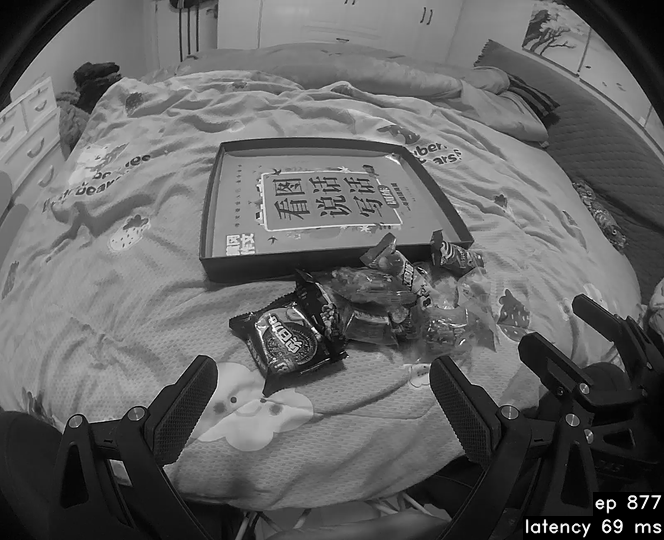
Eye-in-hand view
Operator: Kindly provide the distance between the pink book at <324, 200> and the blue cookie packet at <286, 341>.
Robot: 19.5 cm
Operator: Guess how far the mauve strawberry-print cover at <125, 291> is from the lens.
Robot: 19.9 cm
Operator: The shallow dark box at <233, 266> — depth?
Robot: 22.0 cm
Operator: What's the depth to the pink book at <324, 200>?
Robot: 31.4 cm
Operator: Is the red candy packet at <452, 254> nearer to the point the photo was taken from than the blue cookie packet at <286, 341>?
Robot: No
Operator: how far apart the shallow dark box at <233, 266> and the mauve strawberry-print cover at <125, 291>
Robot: 12.2 cm
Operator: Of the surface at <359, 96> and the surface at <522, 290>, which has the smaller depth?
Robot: The surface at <522, 290>
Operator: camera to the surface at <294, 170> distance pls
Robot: 34.4 cm
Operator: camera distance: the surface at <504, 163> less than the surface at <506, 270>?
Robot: No
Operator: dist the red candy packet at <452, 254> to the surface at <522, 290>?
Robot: 14.5 cm
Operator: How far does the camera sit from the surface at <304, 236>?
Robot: 27.6 cm
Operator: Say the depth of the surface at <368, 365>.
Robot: 21.2 cm
